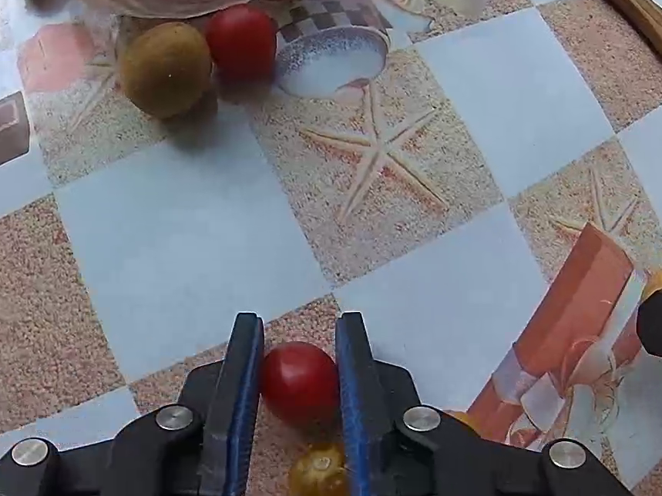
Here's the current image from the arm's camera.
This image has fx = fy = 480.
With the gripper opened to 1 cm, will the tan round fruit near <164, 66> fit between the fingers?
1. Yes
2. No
2. No
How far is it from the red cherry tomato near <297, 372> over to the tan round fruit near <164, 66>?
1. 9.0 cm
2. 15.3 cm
1. 9.0 cm
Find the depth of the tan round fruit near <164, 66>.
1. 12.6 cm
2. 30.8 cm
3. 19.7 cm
1. 12.6 cm
